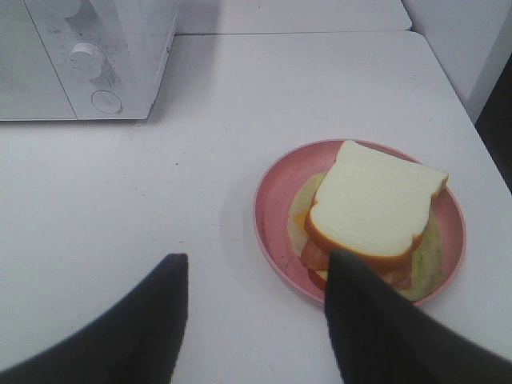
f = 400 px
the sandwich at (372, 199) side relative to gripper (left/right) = Right
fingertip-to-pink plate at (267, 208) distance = 31.6 cm
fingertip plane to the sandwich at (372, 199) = 24.3 cm
